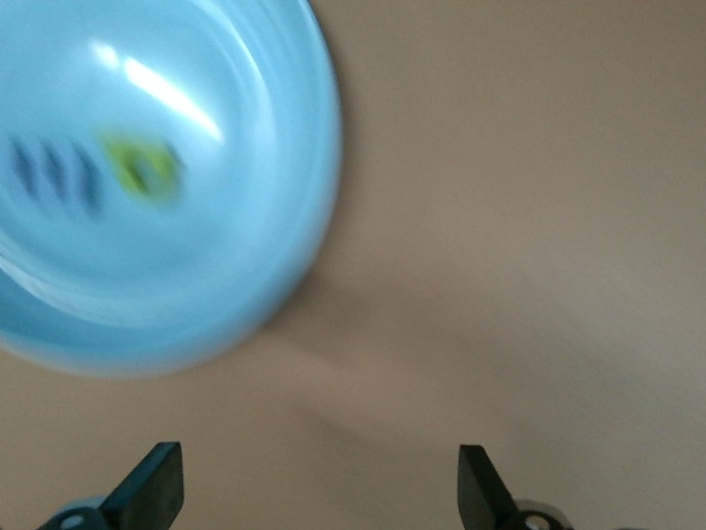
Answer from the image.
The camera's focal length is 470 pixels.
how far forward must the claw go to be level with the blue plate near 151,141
It's 4.7 cm.
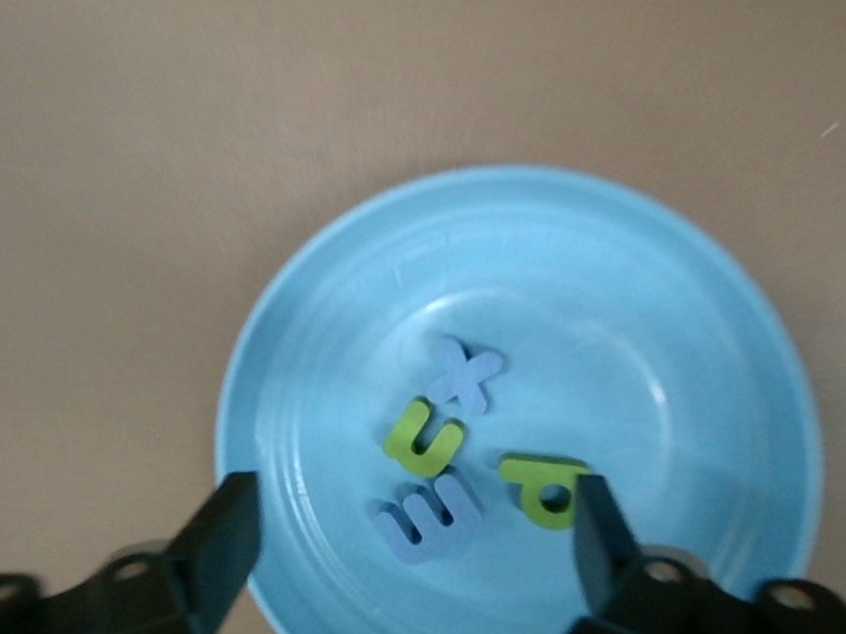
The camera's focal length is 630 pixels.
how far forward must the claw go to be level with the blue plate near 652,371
It's 5.8 cm.
